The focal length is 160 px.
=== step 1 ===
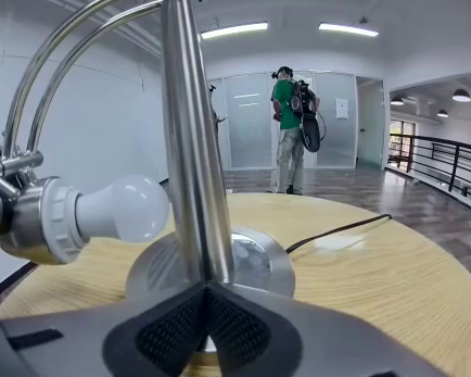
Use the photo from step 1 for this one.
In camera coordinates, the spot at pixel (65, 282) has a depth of 11 cm.
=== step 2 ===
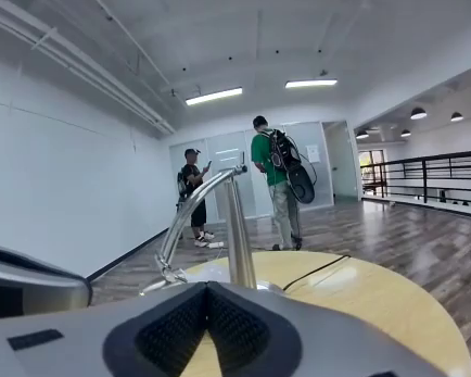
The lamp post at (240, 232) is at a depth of 23 cm.
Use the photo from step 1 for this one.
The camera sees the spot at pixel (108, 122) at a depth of 204 cm.
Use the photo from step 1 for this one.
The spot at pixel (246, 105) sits 410 cm from the camera.
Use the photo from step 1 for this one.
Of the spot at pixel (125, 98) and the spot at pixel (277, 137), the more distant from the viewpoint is the spot at pixel (277, 137).
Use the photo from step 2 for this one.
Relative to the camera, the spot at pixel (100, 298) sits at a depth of 120 cm.
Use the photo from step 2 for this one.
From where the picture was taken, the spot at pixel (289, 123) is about 459 cm away.
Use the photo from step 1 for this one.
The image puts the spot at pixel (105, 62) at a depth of 183 cm.
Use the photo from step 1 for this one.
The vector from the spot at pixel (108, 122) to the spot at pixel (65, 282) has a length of 287 cm.
